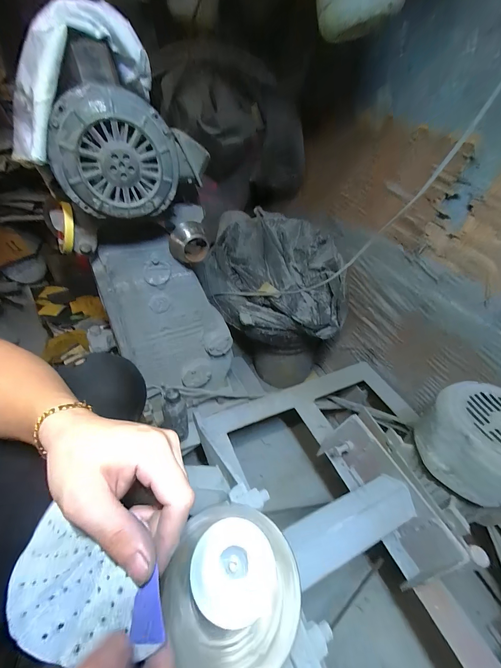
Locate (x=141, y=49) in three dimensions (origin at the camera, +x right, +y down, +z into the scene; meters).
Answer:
(-0.146, -0.381, 0.382)

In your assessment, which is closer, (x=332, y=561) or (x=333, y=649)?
(x=332, y=561)

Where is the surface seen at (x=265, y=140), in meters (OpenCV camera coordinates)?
(0.047, -0.600, 0.883)

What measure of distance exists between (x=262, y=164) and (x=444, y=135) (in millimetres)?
524

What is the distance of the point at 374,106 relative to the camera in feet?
2.652

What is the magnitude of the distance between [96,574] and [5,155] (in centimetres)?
94.9

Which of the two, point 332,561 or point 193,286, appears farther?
point 193,286

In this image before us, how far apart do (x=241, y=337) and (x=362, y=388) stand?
1.376 feet

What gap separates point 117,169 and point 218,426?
576 mm

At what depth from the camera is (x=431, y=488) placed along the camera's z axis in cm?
52.7

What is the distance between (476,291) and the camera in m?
0.608

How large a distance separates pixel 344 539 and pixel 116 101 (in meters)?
0.726

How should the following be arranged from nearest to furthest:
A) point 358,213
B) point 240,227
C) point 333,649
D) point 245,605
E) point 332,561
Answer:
point 245,605, point 332,561, point 333,649, point 358,213, point 240,227

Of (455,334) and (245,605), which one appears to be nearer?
(245,605)

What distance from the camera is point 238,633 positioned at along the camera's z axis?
0.258 m

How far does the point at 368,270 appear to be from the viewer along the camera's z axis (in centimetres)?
89.0

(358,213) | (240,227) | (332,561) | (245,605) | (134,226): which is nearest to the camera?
(245,605)

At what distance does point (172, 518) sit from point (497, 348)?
72.6cm

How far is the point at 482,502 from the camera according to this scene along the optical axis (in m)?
0.472

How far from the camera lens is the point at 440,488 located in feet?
1.706

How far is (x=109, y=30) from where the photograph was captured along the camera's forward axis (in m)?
0.349

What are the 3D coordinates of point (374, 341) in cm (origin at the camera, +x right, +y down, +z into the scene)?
(39.5, 2.5, 91.1)

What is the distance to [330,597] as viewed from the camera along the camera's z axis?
737 mm
